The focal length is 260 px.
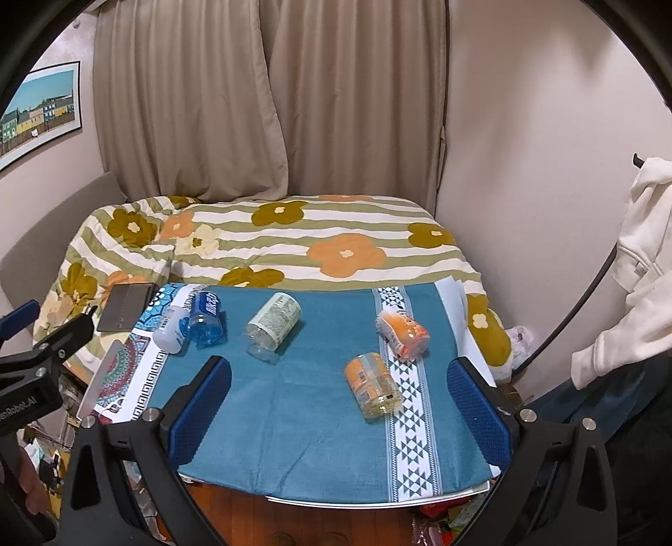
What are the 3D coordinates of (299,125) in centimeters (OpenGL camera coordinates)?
(-20.6, 90.7, -124.8)

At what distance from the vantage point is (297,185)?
1.480 meters

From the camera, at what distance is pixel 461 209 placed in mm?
1168

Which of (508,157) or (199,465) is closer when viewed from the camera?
(199,465)

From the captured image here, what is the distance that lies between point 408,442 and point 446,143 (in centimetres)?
145.5

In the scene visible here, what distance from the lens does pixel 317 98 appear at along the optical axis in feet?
3.672

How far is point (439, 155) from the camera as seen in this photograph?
126.2cm

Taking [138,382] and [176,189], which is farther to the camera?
[176,189]

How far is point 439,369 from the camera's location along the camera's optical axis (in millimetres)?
392

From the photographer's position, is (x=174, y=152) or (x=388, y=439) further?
(x=174, y=152)

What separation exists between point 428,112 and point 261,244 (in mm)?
1181

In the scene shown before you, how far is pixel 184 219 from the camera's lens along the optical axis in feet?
3.918

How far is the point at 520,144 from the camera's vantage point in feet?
2.137

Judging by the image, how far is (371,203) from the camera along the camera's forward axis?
50.94 inches

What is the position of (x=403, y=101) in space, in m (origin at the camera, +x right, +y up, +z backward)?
(0.384, 1.043, -1.151)

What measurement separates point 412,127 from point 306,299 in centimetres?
129.1

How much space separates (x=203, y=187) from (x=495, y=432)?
181.1 centimetres

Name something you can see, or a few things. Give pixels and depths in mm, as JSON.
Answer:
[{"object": "teal cloth", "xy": [294, 399], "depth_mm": 357}]
